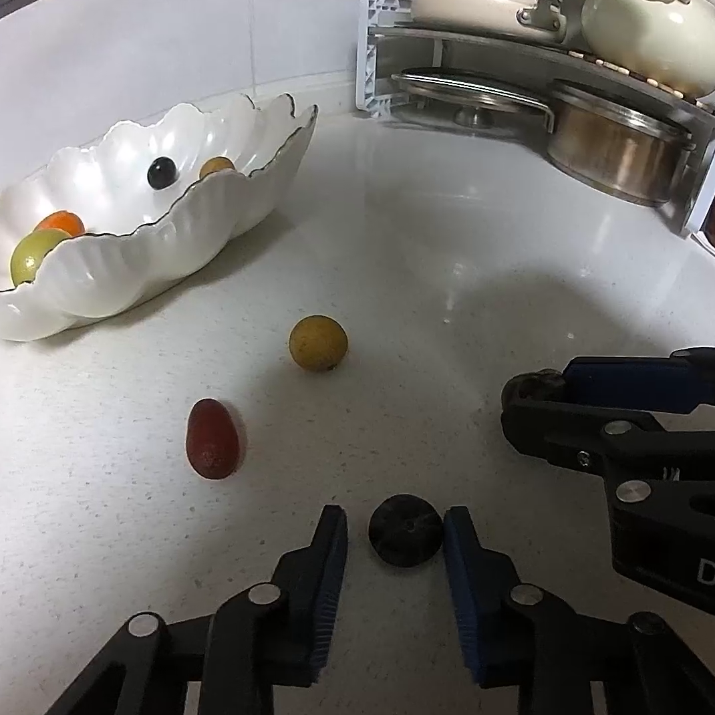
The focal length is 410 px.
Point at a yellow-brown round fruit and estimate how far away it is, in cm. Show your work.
Position in the image: (317, 342)
Edges: (288, 344), (348, 344)
Size in pixels = 348 - 288 = 60 px
True size ~ 2.4 cm
Distance = focal length * true size / size in pixels = 410 * 2.4 / 60 = 16.4 cm
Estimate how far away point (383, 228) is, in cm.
23.9
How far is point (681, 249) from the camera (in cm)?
27.5
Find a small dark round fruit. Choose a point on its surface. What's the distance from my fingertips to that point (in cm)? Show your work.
Where the fingertips would meet: pixel (393, 519), depth ~ 13.1 cm
Small dark round fruit: pixel (406, 531), depth ~ 11.7 cm
Forward = object depth - fingertip depth = 11.7 - 13.1 = -1.4 cm
Right of the fingertips ~ 0.4 cm
Down from the fingertips ~ 0.0 cm
Distance = sqrt(forward**2 + right**2 + down**2) = sqrt((-1.4)**2 + 0.4**2 + 0.0**2) = 1.5 cm
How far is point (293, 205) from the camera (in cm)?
25.7
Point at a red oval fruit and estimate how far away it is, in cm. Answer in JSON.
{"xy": [210, 439], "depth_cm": 13.1}
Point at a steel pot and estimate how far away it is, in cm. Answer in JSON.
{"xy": [617, 144], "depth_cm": 27.7}
